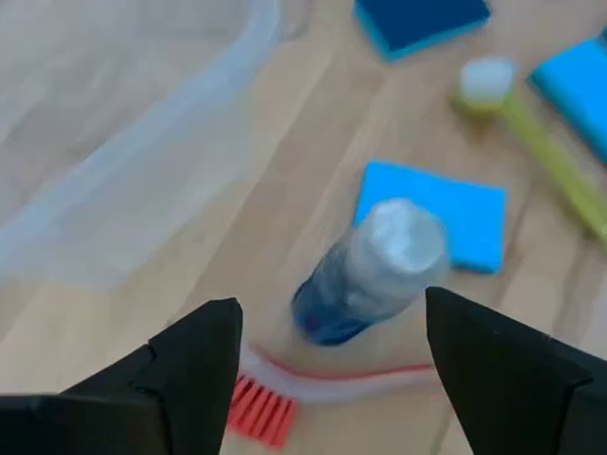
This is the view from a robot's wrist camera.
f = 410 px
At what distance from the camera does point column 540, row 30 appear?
The distance between the lens and point column 540, row 30 is 0.370 m.
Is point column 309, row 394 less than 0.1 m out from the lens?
no
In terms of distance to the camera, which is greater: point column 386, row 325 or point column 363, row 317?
Seen from the camera, of point column 386, row 325 and point column 363, row 317 the further one is point column 386, row 325.
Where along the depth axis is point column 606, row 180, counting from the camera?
The depth of point column 606, row 180 is 0.327 m.
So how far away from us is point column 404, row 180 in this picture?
Point column 404, row 180 sits 0.300 m from the camera.
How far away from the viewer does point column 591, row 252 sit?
From the viewpoint of this photo, point column 591, row 252 is 0.308 m away.
